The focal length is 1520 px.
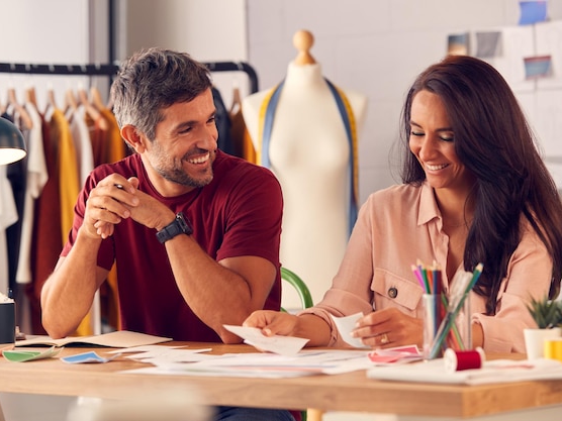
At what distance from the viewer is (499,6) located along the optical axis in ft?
18.6

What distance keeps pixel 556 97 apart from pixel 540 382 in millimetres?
3601

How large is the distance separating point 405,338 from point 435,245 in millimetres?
679

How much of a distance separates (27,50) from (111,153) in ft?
3.64

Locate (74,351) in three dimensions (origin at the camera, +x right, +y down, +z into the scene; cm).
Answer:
(-38, 26, 281)

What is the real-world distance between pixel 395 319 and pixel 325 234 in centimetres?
258

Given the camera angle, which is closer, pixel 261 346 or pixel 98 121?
pixel 261 346

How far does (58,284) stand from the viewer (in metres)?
3.35

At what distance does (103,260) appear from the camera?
11.4 ft

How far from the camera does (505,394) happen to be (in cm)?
192

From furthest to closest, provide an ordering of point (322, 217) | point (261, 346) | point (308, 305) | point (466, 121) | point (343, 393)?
point (322, 217), point (308, 305), point (466, 121), point (261, 346), point (343, 393)

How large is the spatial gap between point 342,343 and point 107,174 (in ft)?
2.71

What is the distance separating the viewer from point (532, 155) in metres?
3.19

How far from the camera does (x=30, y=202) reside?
17.4 ft

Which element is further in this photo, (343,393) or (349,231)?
(349,231)

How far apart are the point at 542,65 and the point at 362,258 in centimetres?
243

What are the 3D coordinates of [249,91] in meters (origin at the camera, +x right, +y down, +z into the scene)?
(-0.12, -0.45, 5.75)

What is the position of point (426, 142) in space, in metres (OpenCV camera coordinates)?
(0.30, -0.14, 3.14)

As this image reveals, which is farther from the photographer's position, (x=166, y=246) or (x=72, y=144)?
(x=72, y=144)

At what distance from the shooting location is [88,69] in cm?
552

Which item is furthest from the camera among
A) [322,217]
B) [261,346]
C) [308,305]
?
[322,217]

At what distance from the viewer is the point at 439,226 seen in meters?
3.24

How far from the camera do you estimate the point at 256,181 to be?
11.3ft
